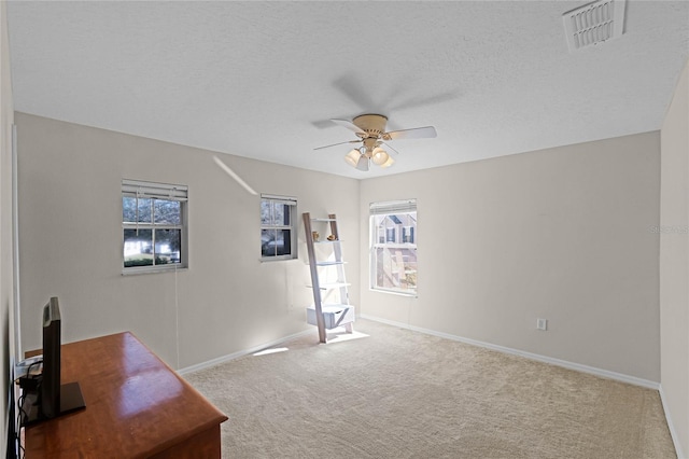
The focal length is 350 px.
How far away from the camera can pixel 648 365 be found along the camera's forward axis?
3199 mm

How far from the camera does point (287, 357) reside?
12.9 ft

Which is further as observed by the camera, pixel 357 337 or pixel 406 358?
pixel 357 337

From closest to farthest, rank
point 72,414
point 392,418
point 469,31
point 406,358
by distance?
point 72,414
point 469,31
point 392,418
point 406,358

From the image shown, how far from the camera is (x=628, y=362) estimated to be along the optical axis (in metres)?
3.30

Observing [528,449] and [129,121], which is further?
[129,121]

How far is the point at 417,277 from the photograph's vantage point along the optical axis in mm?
4984

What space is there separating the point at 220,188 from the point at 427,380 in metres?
2.90

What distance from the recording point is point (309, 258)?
15.0 ft

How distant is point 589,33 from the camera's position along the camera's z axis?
65.4 inches

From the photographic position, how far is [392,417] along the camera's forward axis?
2.69 metres

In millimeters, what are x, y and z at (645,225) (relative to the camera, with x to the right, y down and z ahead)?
(2761, -35, 3230)

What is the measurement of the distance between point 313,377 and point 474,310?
218 centimetres

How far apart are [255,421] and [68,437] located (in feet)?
5.56

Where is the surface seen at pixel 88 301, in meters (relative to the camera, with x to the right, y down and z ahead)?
(-2.14, 0.60, 2.95)

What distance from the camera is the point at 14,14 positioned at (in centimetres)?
149

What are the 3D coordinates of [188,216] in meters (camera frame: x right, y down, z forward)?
(-1.59, -0.14, 3.59)

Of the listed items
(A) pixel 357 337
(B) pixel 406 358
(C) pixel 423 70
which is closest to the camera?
(C) pixel 423 70

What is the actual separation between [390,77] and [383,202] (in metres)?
3.29

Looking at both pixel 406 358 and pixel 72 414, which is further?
pixel 406 358

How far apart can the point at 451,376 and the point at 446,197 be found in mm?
2226

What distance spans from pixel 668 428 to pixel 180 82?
4.10m

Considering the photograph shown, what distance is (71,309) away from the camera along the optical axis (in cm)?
286
